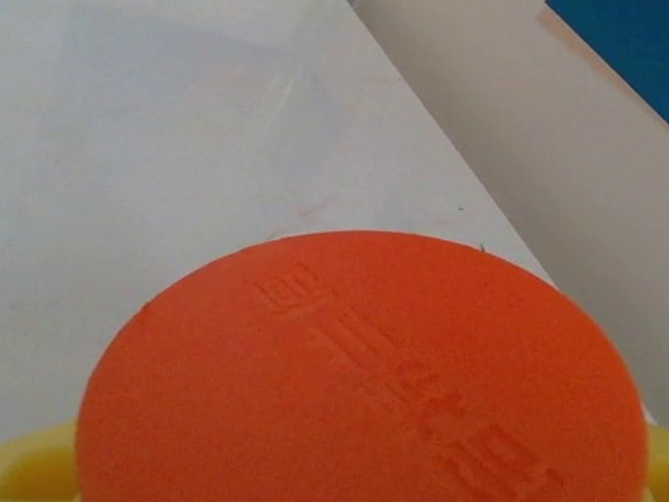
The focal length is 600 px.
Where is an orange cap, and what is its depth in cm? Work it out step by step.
Pixel: (348, 405)
Endpoints: (82, 406), (639, 406)
Size in the image = 639 - 82 = 557 px
Physical size ≈ 5.8 cm
Distance = focal length * physical size / size in the image = 600 * 5.8 / 557 = 6.2 cm
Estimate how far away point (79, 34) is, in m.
0.348
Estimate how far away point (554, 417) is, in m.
0.060
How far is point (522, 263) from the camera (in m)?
0.446
